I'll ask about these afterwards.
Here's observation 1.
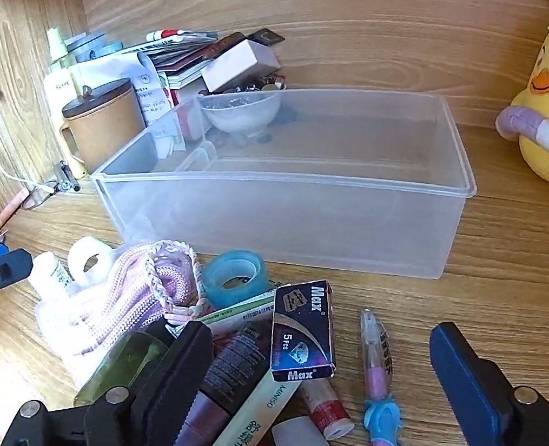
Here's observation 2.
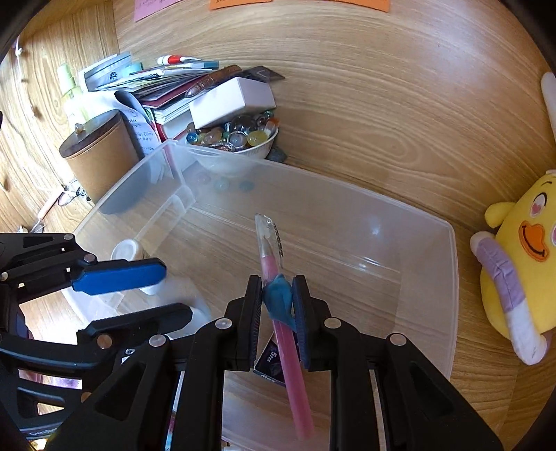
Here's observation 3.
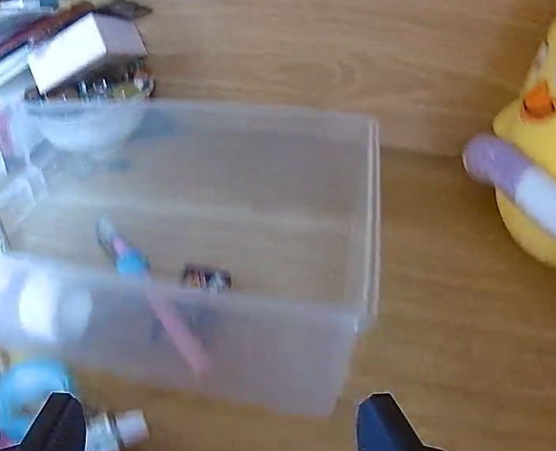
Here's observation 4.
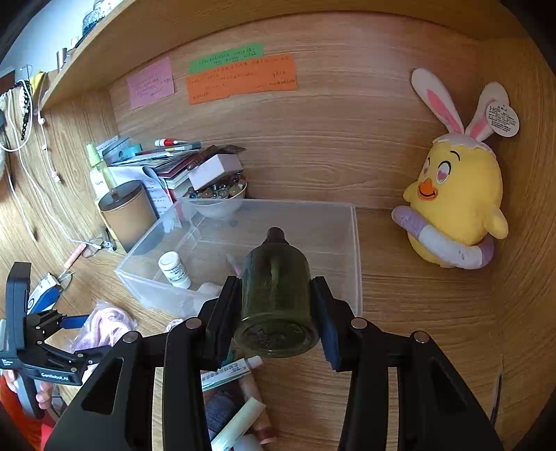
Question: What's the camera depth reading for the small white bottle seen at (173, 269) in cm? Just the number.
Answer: 23.4

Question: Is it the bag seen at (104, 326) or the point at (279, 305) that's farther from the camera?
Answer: bag seen at (104, 326)

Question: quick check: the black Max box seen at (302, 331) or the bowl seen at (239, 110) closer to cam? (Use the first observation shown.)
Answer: black Max box

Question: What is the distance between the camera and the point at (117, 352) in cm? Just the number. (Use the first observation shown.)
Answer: 15.1

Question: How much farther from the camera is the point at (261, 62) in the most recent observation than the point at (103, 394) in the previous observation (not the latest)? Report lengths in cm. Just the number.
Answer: 4.9

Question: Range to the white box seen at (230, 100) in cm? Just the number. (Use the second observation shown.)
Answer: 17.8

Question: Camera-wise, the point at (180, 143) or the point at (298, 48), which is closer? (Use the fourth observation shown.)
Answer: point at (298, 48)

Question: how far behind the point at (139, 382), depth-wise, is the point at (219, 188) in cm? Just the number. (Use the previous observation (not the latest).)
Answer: 11.1

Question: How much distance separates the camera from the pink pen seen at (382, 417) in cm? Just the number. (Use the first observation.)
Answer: 12.8

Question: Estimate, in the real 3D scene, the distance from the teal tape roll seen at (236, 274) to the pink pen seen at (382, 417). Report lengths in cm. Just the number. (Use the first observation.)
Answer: 11.7

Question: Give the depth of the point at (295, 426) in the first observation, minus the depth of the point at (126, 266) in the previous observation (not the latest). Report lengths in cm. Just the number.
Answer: -13.3

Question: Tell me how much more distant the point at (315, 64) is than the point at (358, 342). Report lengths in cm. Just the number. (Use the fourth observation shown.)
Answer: 18.0

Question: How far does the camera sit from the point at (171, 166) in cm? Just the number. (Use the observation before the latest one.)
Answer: 32.8

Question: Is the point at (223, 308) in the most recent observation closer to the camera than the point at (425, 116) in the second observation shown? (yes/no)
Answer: Yes

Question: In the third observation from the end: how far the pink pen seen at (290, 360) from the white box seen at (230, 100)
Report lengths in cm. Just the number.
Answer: 21.6

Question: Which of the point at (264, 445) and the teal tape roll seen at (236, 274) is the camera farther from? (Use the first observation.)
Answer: teal tape roll seen at (236, 274)

